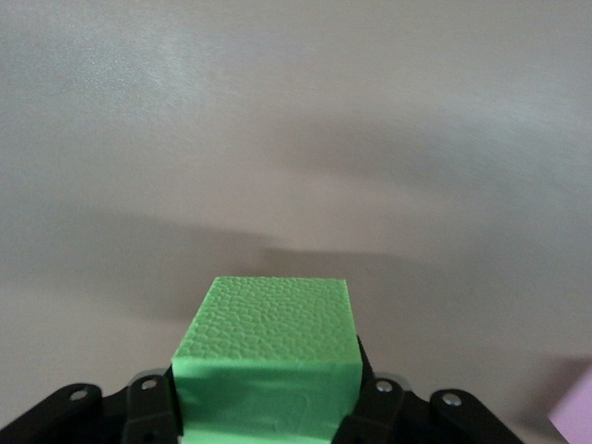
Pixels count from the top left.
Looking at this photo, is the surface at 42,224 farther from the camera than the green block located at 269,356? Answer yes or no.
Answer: yes
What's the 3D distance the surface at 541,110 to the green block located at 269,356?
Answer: approx 19.9 centimetres
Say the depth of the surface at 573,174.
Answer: Depth: 21.1 centimetres.
